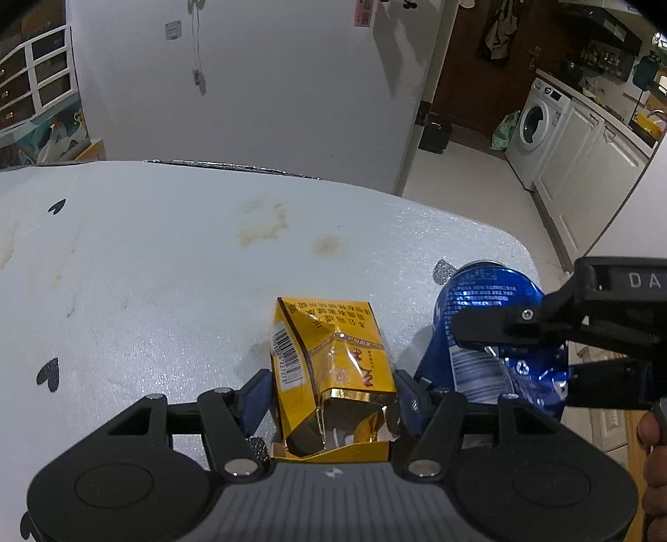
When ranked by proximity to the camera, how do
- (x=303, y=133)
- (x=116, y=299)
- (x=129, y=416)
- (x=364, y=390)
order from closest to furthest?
(x=129, y=416) < (x=364, y=390) < (x=116, y=299) < (x=303, y=133)

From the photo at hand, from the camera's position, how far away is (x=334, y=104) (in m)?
0.66

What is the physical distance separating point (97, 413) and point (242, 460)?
0.15 metres

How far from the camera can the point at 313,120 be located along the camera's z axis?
71.0cm

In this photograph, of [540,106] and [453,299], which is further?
[540,106]

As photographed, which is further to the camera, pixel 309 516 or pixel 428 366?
pixel 428 366

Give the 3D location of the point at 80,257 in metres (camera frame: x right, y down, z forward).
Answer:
(-0.226, -0.042, 0.209)

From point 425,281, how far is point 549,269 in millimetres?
1633

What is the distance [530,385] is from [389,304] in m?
0.11

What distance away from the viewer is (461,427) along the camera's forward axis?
0.08 m

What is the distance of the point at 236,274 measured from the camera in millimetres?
215

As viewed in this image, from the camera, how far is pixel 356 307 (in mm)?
167

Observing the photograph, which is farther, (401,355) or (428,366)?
(401,355)

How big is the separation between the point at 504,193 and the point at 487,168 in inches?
12.35

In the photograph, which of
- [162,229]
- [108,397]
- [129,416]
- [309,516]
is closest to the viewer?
[309,516]

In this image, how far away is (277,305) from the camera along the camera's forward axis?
0.16 meters

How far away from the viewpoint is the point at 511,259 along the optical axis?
25.7 centimetres

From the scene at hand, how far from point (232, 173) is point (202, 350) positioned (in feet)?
0.64

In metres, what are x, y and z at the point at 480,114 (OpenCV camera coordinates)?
(1.326, -1.697, 2.180)

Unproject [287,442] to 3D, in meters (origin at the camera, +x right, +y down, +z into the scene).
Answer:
(-0.019, 0.060, 0.125)

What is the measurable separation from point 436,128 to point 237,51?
167.8 cm

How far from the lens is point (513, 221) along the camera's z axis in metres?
1.61

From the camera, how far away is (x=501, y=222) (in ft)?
5.18
